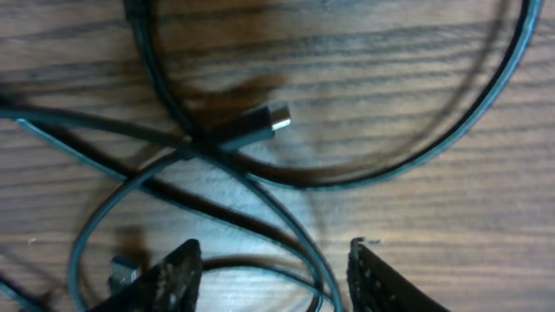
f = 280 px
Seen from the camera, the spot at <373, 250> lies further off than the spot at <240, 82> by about 4.9 centimeters.
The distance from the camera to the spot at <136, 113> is 10.0 centimeters.
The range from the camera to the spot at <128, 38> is 8.8 centimeters.
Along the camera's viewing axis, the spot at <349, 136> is 11.2 centimeters out.
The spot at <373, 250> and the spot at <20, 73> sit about 16.3 centimeters from each other.
